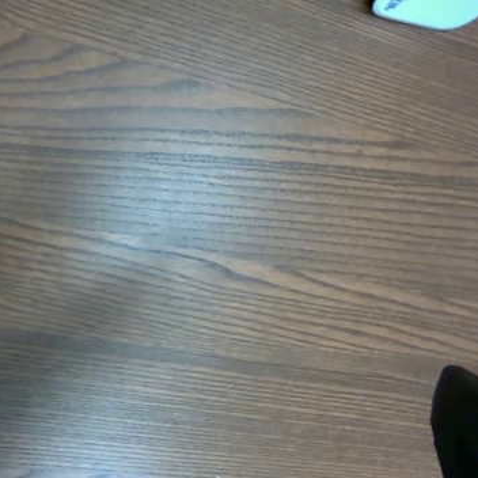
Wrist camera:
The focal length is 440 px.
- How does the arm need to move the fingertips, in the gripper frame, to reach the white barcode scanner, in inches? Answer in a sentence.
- The fingertips need to go 7.1 in right, 3.2 in up and 11.9 in forward.
